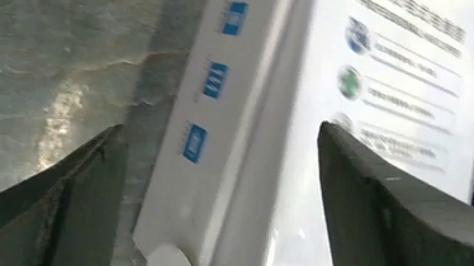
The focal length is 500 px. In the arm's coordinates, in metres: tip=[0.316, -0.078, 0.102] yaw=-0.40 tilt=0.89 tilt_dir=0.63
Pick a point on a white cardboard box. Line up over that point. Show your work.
White cardboard box: pixel (354, 6)
Going straight down, the gripper lands at: (110, 89)
Error right in the picture ≈ 0.084 m
Error up in the picture ≈ 0.039 m
Picture right, in the arm's axes = (cos(yaw), sin(yaw)) = (cos(-0.40), sin(-0.40)) = (0.921, -0.389)
Picture up, in the arm's axes = (-sin(yaw), cos(yaw)) = (0.389, 0.921)
Move = error right × picture right + error up × picture up = 0.084 × (0.921, -0.389) + 0.039 × (0.389, 0.921) = (0.093, 0.003) m
Target = tip + move = (0.316, -0.078) + (0.093, 0.003) = (0.409, -0.075) m
Distance to move = √(0.093² + 0.003²) = 0.093 m
Lined up to begin with (within 0.02 m)? 0.093 ≥ 0.02, so no
